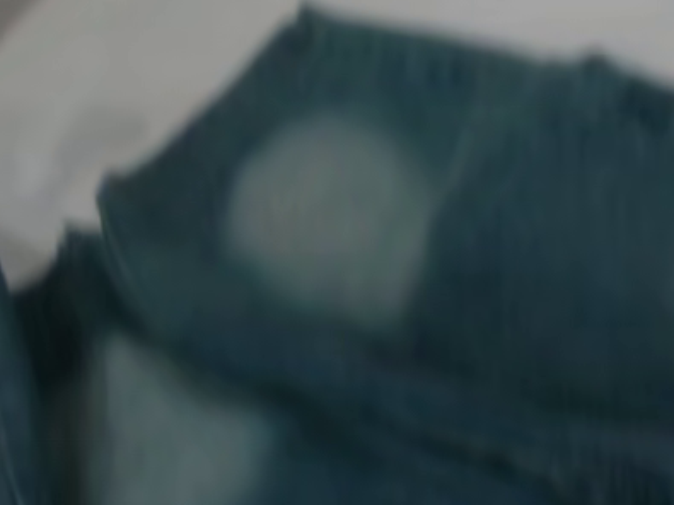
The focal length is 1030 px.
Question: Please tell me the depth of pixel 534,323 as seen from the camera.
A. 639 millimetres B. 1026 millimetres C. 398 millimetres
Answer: C

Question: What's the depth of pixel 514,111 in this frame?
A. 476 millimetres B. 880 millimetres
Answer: A

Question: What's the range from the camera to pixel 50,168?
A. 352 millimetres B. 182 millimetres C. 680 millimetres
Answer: C

